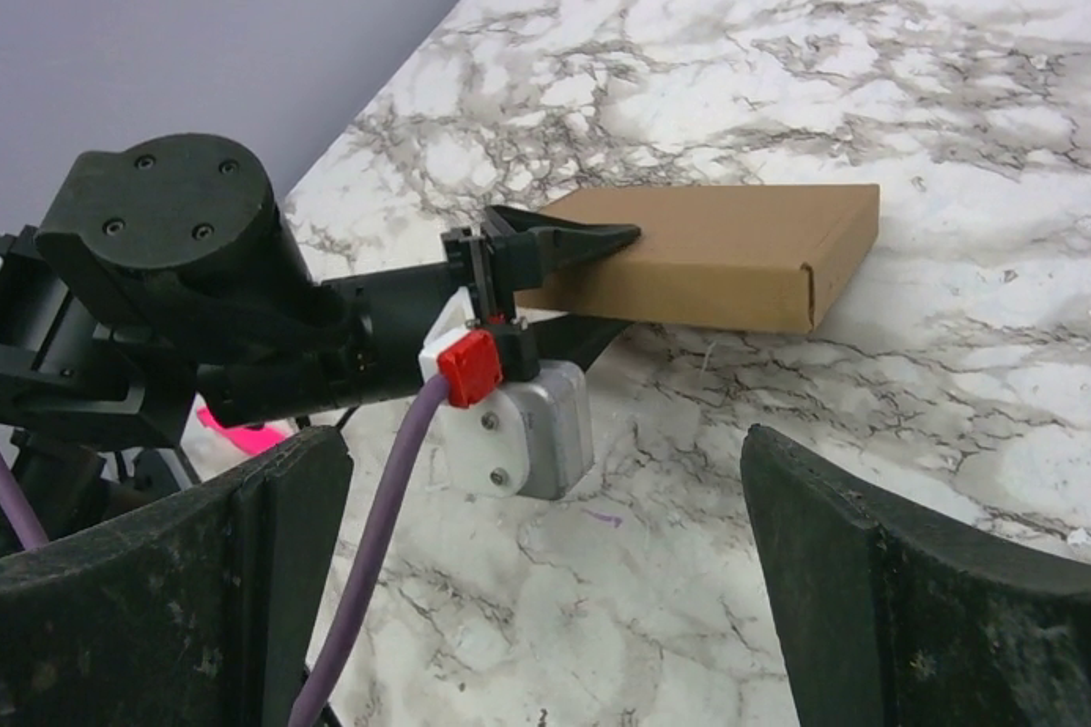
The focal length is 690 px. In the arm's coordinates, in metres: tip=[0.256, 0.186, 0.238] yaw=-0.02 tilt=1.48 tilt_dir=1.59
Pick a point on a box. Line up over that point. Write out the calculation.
Box: pixel (745, 255)
Going straight down, the gripper lands at: (766, 637)
Offset right in the image ~ 0.036 m (as if seen from straight overhead; perspective puts the point's pixel left of the landing spot)
Offset up in the image ~ 0.145 m
Image right, in the arm's axes = (cos(yaw), sin(yaw)) = (cos(-0.02), sin(-0.02)) = (1.000, -0.020)
Image up, in the arm's axes = (-sin(yaw), cos(yaw)) = (0.020, 1.000)
Move = offset right * image right + offset up * image up = 0.036 * (1.000, -0.020) + 0.145 * (0.020, 1.000) = (0.039, 0.144) m
New position = tip + move = (0.256, 0.186) + (0.039, 0.144) = (0.295, 0.330) m
Length of the move = sqrt(0.039**2 + 0.144**2) = 0.149 m
Lined up to begin with (within 0.02 m)? 0.149 >= 0.02, so no
